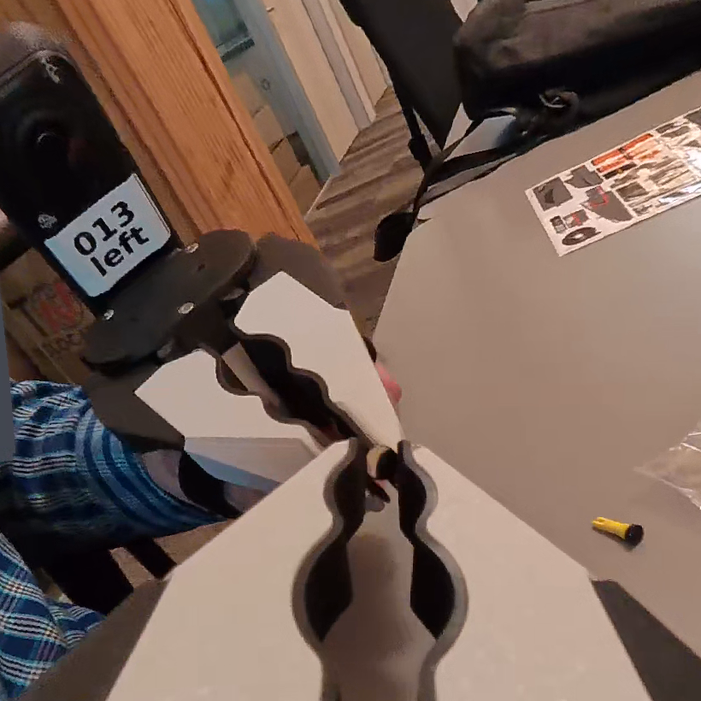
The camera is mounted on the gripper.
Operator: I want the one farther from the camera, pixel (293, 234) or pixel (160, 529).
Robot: Pixel (293, 234)
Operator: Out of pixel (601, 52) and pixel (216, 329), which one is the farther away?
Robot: Pixel (601, 52)
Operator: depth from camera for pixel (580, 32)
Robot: About 709mm
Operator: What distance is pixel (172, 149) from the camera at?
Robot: About 621mm
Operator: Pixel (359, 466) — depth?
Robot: About 122mm
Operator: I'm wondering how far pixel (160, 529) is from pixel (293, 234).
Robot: About 443mm
